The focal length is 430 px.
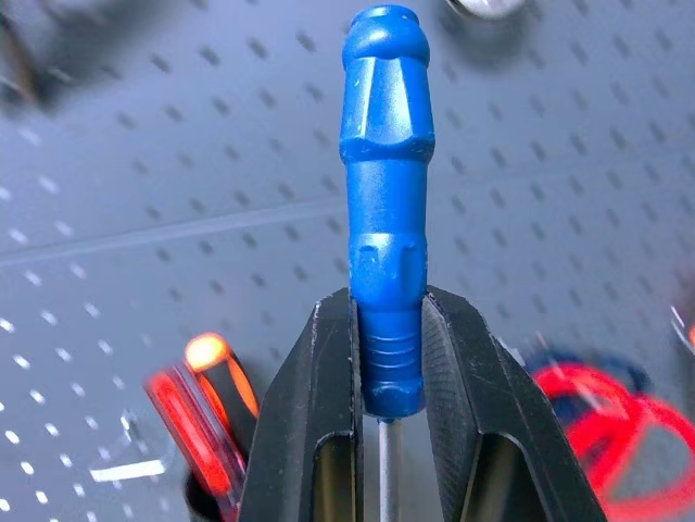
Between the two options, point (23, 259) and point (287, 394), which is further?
point (23, 259)

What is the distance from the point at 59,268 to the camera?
0.837 feet

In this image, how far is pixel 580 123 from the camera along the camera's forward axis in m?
0.25

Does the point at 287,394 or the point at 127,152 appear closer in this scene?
the point at 287,394

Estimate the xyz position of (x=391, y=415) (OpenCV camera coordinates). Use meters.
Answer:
(0.010, 0.034, 0.097)

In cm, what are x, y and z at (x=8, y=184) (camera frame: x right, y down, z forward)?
(-19.1, -4.6, 23.8)

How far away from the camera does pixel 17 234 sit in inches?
9.74

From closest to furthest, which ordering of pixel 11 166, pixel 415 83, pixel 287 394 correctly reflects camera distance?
pixel 287 394
pixel 415 83
pixel 11 166

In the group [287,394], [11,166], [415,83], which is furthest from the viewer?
[11,166]

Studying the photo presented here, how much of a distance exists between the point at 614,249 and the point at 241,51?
0.849ft

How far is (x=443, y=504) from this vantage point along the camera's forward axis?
0.08 m

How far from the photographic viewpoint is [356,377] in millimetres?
71

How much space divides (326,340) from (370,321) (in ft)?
0.06

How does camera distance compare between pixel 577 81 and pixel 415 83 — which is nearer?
pixel 415 83

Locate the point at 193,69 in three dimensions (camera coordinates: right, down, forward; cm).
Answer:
(-8.2, -10.5, 22.6)

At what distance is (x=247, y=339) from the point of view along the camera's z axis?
0.28m

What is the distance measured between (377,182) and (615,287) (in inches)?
10.42

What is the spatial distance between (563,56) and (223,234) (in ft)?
0.72

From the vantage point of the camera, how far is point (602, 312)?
0.29 meters

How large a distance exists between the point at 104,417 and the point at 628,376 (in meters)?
0.37

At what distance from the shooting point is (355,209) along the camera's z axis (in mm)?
96

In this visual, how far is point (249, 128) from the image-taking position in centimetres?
23.7

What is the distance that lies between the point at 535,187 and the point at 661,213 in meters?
0.09
